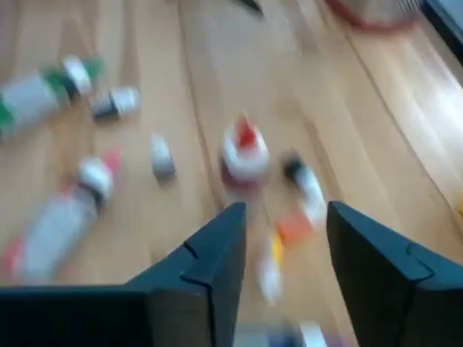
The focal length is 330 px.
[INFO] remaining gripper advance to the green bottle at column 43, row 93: 21 centimeters
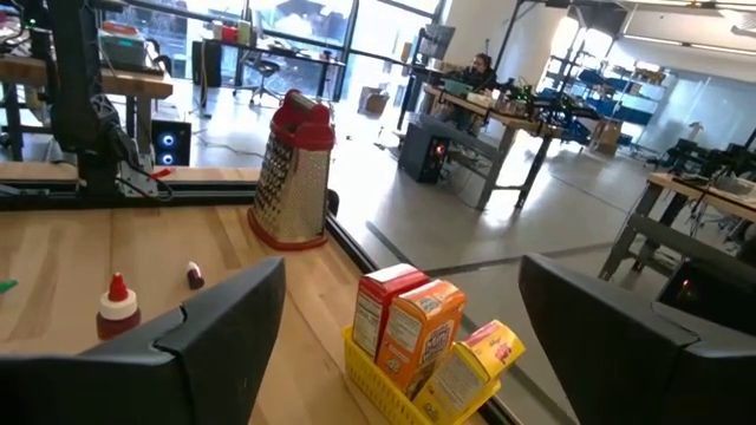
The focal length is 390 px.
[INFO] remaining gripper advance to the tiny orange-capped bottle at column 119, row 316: 19 centimeters
